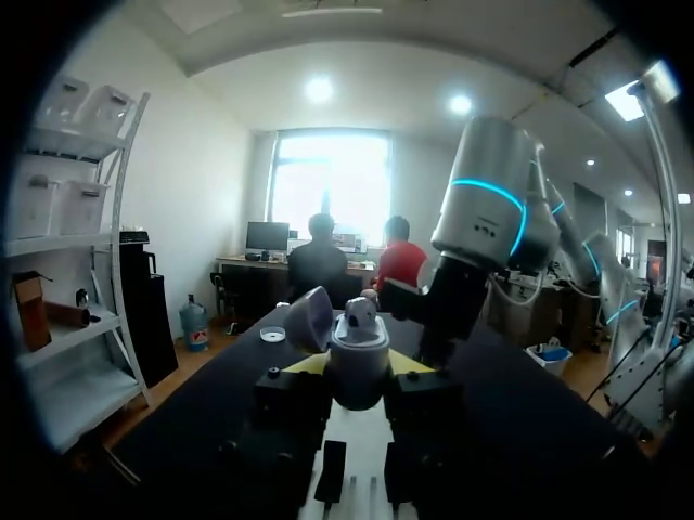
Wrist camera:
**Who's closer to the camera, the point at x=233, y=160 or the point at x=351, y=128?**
The point at x=233, y=160.

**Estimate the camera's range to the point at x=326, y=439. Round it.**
0.2 m.

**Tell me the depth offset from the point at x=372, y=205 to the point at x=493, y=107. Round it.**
-1.2 m.

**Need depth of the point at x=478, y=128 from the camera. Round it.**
0.2 m.

